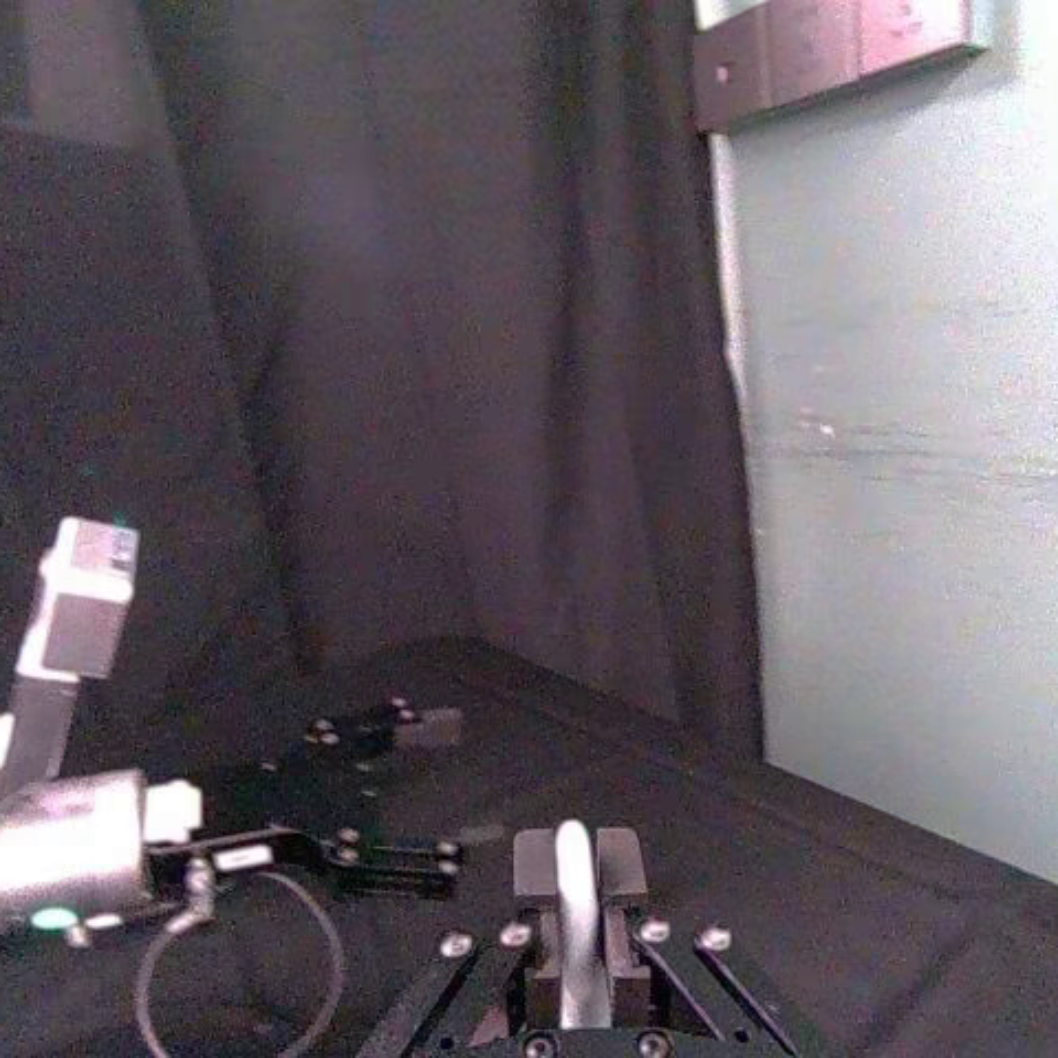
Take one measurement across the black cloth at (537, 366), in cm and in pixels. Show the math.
Actual size ≈ 47.1 cm
Edge pixels: (244, 400), (719, 346)
Size in the image = √((719 - 244)² + (400 - 346)²) = 478 px
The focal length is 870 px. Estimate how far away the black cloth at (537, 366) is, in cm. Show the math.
Depth = focal length · actual size / size in the image = 870 · 47.1 / 478 = 85.7 cm
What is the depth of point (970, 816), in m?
0.819
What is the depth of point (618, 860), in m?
0.148
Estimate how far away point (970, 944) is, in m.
0.416
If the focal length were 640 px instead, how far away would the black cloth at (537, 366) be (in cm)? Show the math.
Depth = focal length · actual size / size in the image = 640 · 47.1 / 478 = 63.1 cm
